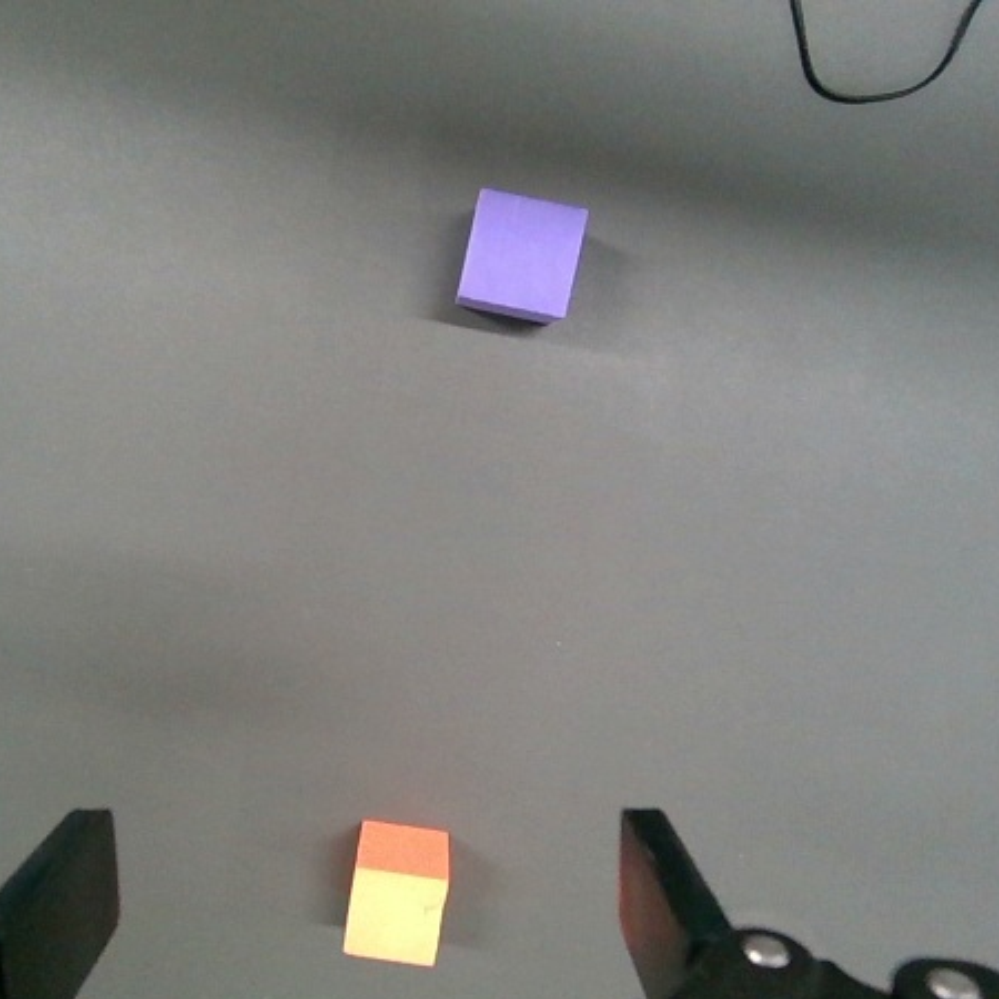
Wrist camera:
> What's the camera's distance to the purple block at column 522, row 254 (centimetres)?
I'd say 48.8 centimetres.
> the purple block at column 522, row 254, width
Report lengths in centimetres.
Around 6.2 centimetres across.
